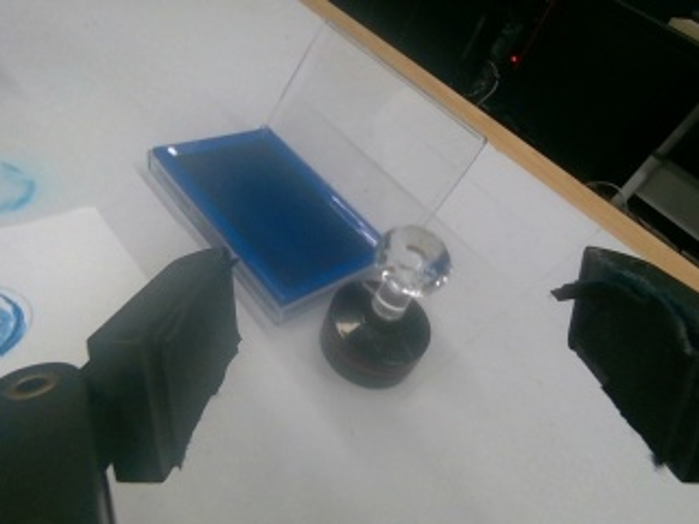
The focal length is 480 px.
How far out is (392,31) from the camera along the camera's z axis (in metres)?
1.467

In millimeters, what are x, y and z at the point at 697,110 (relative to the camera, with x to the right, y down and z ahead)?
(1018, -443, 1342)

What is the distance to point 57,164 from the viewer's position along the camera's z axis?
0.275 meters

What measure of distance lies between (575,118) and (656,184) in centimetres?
42.4

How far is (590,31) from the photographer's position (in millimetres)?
1682

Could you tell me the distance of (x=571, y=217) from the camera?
0.409 m

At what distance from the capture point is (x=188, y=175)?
11.00 inches

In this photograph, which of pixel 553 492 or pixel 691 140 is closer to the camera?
pixel 553 492

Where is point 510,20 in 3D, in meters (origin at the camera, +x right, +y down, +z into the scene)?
(0.615, -0.923, 1.786)

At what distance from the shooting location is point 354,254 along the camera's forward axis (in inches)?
10.80

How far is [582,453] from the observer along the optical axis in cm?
24.3

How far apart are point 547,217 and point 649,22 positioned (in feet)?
2.908

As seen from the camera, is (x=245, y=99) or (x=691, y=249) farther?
(x=691, y=249)

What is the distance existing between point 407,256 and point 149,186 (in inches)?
6.79

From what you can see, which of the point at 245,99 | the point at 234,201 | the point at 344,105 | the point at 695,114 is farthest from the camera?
the point at 695,114

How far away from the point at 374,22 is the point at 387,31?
1.89 inches

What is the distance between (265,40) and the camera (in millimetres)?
472

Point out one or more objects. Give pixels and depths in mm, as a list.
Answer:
- stamp (387, 315): 222 mm
